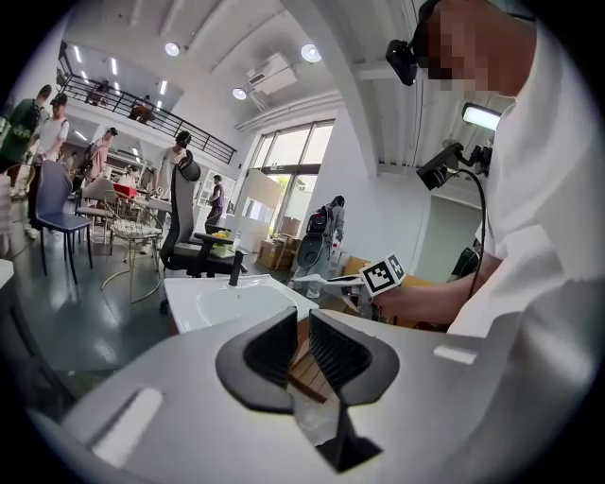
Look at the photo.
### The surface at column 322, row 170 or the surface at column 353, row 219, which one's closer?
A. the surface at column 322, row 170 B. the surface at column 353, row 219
B

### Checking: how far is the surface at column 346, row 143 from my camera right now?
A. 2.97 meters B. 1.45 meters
A

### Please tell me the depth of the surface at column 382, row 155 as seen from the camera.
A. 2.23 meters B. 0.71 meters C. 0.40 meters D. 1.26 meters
A

